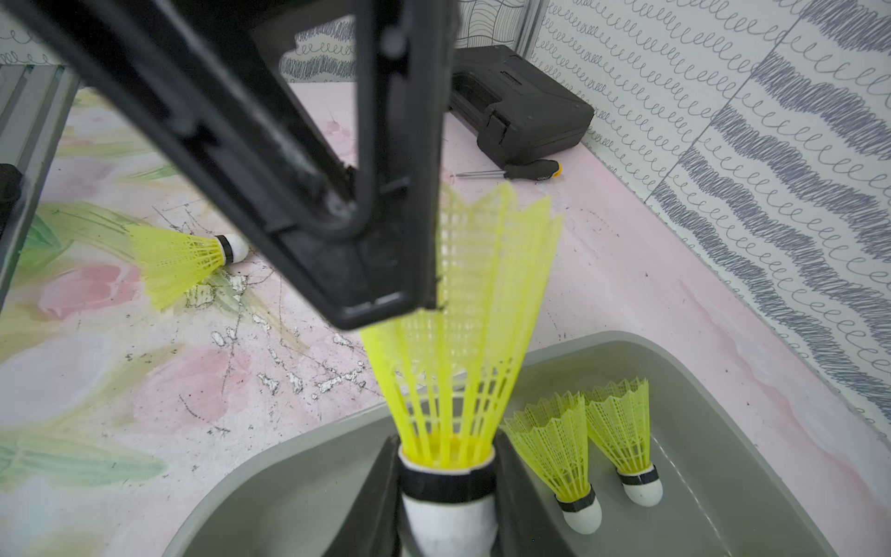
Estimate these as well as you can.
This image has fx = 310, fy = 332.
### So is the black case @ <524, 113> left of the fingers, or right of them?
right

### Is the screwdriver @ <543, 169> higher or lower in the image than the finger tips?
higher

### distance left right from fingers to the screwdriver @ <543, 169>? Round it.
right by 0.14m

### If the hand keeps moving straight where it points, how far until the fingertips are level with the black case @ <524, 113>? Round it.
roughly 0.43m

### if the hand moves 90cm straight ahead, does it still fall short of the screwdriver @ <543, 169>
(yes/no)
no

